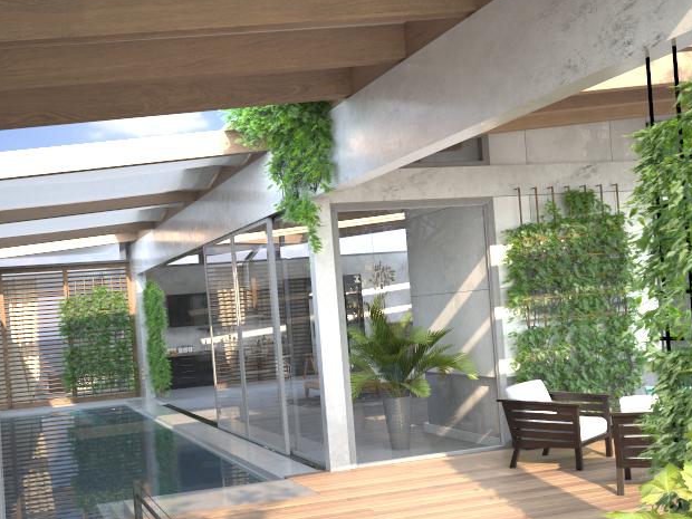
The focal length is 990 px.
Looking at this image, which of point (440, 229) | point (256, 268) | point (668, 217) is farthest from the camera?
point (256, 268)

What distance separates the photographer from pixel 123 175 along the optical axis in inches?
463

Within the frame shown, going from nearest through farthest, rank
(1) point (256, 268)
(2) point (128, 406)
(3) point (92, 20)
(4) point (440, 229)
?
1. (3) point (92, 20)
2. (4) point (440, 229)
3. (1) point (256, 268)
4. (2) point (128, 406)

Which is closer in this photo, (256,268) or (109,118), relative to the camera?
(109,118)

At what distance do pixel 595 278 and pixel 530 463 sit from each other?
2389 mm

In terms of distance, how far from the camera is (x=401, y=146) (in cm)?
761

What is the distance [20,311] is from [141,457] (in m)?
10.4

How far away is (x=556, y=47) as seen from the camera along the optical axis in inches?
218

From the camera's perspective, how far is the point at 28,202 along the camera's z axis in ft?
43.3

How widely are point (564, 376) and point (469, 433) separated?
47.0 inches

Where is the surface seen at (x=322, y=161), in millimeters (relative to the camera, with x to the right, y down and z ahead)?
(-217, -878, 8971)

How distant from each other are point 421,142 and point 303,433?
15.2 ft

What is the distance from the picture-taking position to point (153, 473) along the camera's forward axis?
1097cm

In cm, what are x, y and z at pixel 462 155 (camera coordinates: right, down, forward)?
(122, -108, 1048)

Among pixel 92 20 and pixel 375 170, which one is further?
pixel 375 170

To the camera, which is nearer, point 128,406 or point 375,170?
point 375,170

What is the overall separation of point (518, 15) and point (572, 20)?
0.57 m

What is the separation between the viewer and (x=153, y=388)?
821 inches

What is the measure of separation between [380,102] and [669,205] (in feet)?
12.2

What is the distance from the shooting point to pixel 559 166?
1079 cm

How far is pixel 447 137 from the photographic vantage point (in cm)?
687

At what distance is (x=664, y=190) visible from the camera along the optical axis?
478cm

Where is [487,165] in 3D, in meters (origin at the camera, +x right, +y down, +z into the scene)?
(1.48, -0.98, 10.52)
